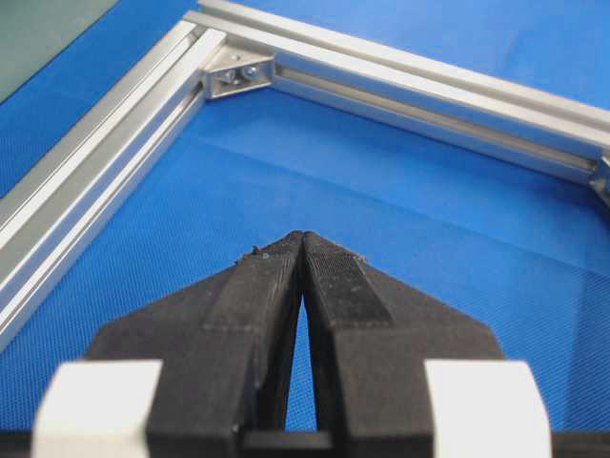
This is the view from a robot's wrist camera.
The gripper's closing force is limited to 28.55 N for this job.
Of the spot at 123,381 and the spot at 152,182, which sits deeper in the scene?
spot at 152,182
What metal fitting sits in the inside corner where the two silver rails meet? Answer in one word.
Bracket
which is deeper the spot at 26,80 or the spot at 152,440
spot at 26,80
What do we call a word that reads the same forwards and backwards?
It is called a palindrome.
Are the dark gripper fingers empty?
Yes, the fingers aren't holding anything.
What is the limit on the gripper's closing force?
28.55 N
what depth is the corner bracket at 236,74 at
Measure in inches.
13.2
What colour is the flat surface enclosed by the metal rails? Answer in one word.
Blue
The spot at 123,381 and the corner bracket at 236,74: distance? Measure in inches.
11.2
